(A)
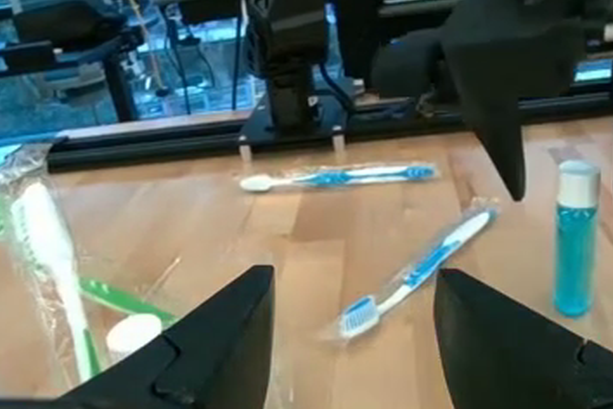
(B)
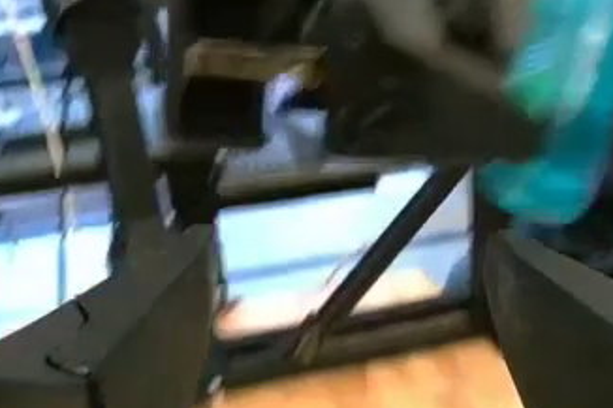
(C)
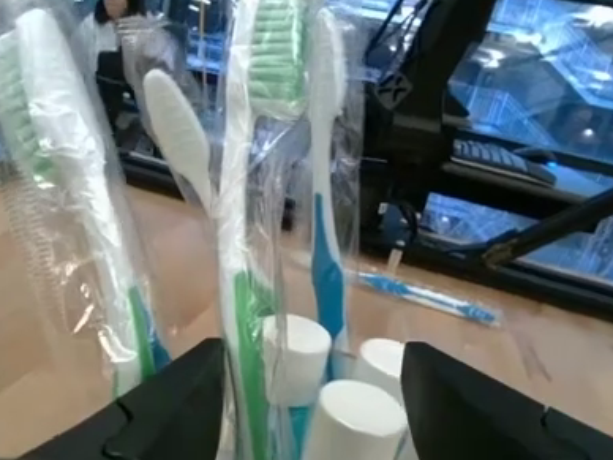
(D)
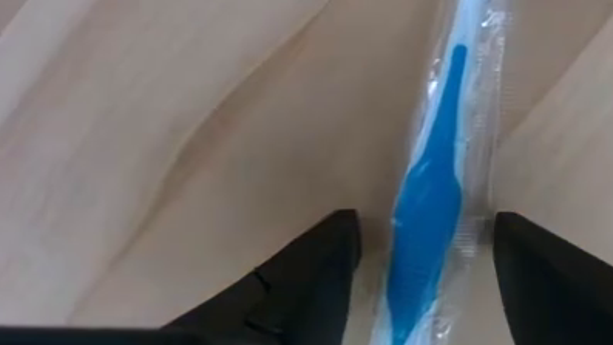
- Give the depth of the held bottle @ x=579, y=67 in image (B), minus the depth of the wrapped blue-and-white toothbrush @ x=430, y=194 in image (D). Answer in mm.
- 39 millimetres.
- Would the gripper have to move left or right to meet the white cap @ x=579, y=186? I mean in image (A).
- Right.
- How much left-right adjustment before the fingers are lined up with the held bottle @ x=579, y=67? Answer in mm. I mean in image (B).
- Right 54 millimetres.
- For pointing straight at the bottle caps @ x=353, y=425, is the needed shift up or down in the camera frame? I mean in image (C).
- Down.
